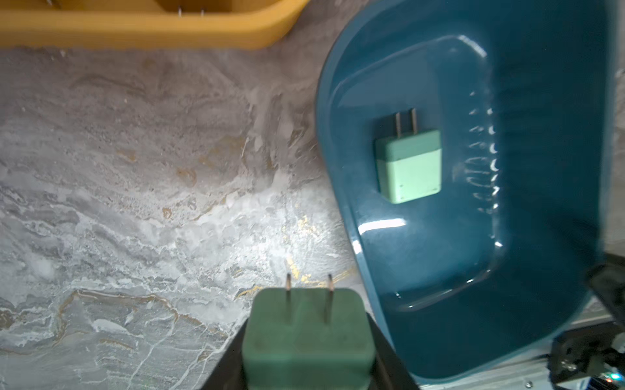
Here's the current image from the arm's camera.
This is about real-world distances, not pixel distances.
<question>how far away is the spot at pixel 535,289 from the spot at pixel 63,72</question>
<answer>38.7 centimetres</answer>
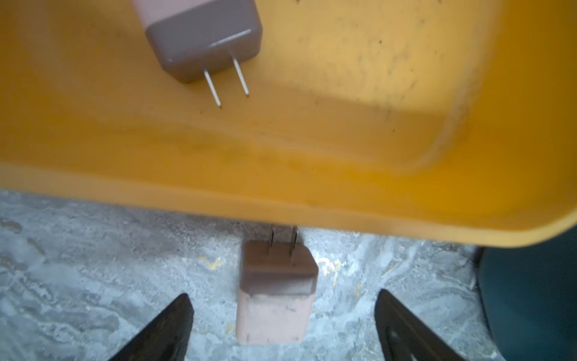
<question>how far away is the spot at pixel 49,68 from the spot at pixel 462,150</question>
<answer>20.6 centimetres</answer>
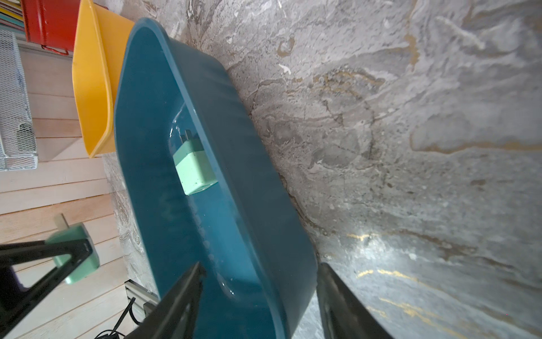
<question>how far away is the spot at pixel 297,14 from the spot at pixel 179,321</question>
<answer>16.7 centimetres</answer>
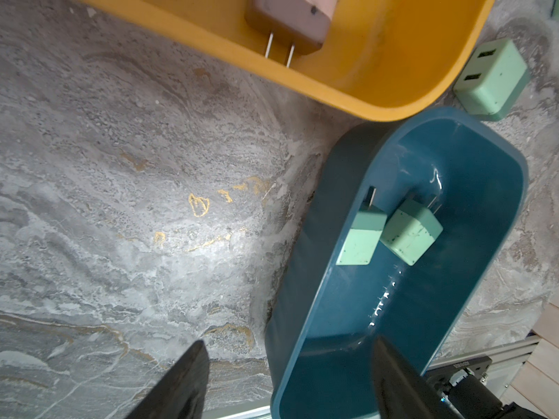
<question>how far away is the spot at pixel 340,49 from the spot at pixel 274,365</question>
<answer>21.3 centimetres</answer>
